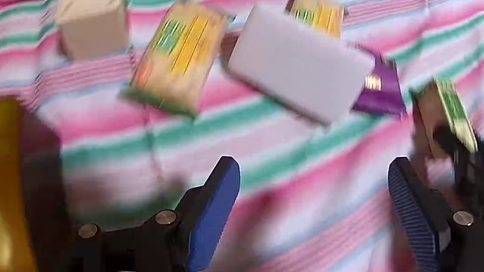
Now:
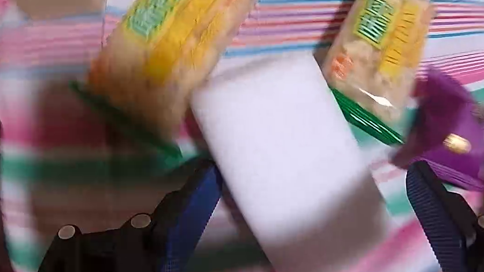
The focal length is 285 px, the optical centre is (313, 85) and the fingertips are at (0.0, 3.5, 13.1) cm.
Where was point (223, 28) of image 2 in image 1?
[212, 44]
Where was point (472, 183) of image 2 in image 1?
[398, 111]
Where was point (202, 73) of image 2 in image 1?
[205, 70]
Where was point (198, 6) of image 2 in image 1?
[195, 32]
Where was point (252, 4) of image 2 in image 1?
[225, 28]
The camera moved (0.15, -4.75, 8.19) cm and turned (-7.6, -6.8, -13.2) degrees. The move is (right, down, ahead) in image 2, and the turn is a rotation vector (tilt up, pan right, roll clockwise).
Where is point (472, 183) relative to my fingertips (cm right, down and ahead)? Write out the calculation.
In image 1: (398, 111)
Lens distortion: too large to triangulate
Estimated depth ~ 14.3 cm
Right of the camera ~ 9.4 cm
Down from the camera ~ 5.8 cm
Offset = (right, down, depth) - fingertips = (9.4, 5.8, 14.3) - (0.0, 3.5, 13.1) = (9.4, 2.3, 1.2) cm
Between the fingers? no
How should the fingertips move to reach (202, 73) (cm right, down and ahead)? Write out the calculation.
In image 1: (205, 70)
Lens distortion: small
With the camera's turn undone = (205, 70) rotated by (7.6, 6.8, 13.2) degrees = (251, 13)
Disparity in y = 13 - 73 = -60 px
Pixels from centre = 13 - 85 = -72 px
Depth = (focal length * move down - pixels from centre * move ahead) / disparity = (285 * (-4.75) - (-72) * 8.19) / (-60) = (-1353.75 - (-589.68)) / (-60) = -764.07 / (-60) = 12.7 cm
Right of the camera ~ -5.2 cm
Down from the camera ~ -0.6 cm
Offset = (right, down, depth) - fingertips = (-5.2, -0.6, 12.7) - (0.0, 3.5, 13.1) = (-5.2, -4.1, -0.4) cm
Between the fingers? no
